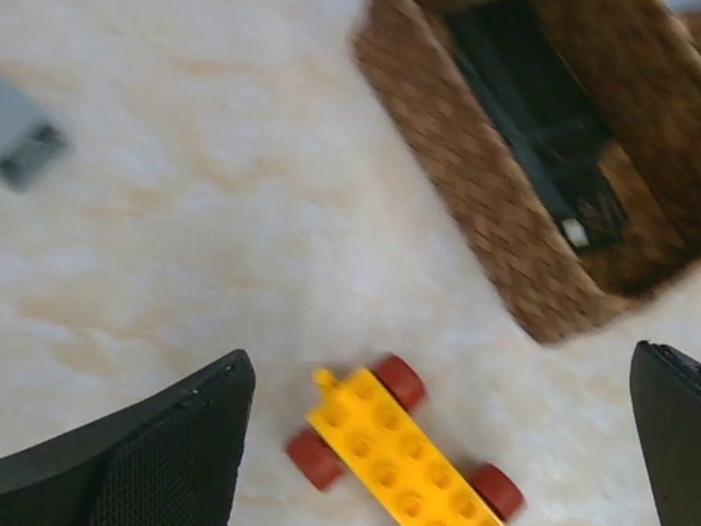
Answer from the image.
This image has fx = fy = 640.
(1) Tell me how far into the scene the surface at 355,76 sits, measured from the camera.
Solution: around 13.2 inches
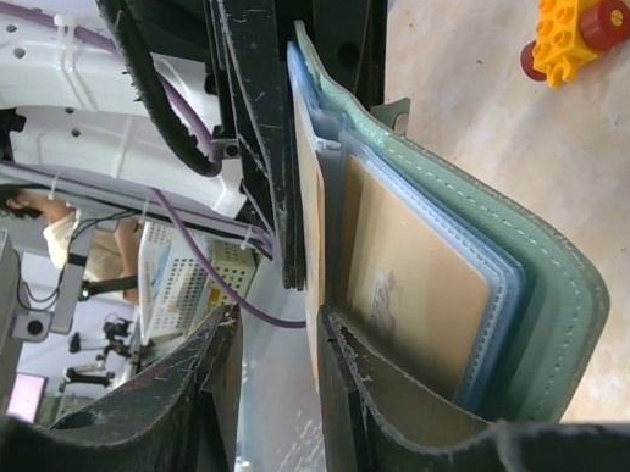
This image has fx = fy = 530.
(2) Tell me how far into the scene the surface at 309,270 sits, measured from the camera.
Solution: around 7.2 inches
